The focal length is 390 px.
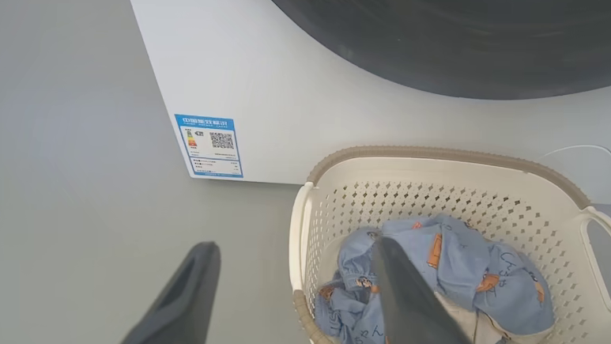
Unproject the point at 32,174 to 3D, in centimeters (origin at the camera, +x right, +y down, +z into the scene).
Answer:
(-37.6, 0.4, 53.3)

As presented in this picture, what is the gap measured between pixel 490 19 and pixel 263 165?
0.29m

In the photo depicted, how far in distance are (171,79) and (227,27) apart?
8.8cm

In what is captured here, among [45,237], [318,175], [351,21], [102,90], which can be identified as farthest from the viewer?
[102,90]

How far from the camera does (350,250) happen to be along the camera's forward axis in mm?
417

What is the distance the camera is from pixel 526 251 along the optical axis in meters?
0.43

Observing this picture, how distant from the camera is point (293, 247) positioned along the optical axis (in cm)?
31.8

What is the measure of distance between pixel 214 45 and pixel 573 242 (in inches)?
15.25

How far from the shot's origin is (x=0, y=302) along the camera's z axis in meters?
0.43

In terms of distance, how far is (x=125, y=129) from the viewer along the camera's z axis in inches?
23.06

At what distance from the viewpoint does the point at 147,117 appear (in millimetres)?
599

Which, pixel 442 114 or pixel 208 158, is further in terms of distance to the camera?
pixel 208 158

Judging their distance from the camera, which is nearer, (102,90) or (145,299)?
(145,299)

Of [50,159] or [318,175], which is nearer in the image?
[318,175]

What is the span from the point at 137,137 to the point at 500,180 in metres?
0.49

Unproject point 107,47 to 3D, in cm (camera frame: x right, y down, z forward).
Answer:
(-35.0, -22.0, 68.9)

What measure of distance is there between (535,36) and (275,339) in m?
0.37

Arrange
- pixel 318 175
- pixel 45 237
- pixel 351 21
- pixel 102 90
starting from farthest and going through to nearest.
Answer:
pixel 102 90, pixel 45 237, pixel 318 175, pixel 351 21

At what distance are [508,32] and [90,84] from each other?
61.0 centimetres

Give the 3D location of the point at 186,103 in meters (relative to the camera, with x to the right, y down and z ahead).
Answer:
(-0.123, -0.071, 0.407)

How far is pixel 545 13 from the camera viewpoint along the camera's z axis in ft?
0.92

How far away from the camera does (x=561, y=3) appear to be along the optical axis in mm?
277

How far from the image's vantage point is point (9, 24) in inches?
28.23
